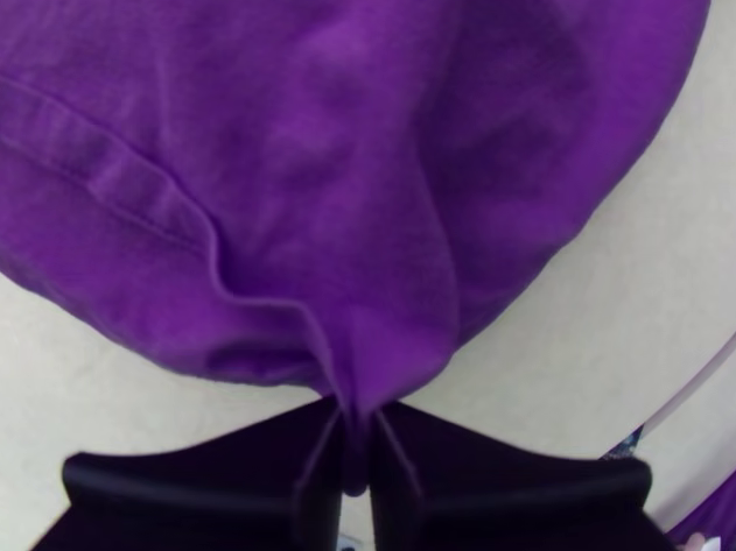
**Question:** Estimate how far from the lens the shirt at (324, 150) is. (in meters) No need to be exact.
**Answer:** ~0.09 meters.

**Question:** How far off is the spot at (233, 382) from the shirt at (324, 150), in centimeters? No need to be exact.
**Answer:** ~7 centimeters.

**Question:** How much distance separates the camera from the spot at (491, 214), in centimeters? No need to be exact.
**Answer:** ~10 centimeters.

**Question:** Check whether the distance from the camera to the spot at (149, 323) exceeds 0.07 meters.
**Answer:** Yes.

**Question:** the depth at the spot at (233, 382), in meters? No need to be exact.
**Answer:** ~0.12 meters.

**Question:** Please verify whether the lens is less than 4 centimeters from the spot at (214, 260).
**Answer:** No.

